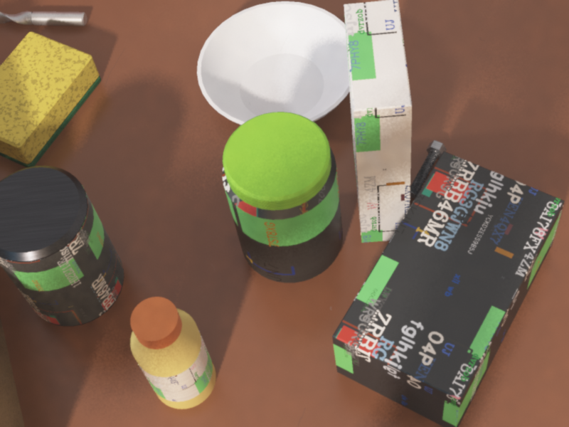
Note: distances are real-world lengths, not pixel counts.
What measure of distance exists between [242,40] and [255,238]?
226 mm

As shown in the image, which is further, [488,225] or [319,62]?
[319,62]

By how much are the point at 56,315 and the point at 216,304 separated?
11.5cm

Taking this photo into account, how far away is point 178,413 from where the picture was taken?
674 mm

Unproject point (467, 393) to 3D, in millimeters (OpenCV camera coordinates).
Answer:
(116, 114, 614)

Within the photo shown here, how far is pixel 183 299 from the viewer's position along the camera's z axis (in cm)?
71.9

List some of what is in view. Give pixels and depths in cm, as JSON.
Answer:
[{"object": "jar", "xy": [284, 196], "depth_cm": 61.8}, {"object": "can", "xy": [57, 246], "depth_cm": 62.6}]

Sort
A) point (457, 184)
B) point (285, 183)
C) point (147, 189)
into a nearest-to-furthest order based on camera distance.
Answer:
point (285, 183) → point (457, 184) → point (147, 189)

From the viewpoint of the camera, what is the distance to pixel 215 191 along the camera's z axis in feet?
2.510

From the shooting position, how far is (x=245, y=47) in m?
0.821

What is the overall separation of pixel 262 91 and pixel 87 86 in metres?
0.149

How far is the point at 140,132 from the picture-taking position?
0.802 meters

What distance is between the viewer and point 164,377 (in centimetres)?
62.4

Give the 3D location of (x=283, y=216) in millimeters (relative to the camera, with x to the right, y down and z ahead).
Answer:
(-1, 2, 632)

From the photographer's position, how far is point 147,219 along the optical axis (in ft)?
2.487

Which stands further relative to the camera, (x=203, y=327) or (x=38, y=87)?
(x=38, y=87)

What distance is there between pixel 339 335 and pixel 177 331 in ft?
0.342

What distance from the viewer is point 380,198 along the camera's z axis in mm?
675
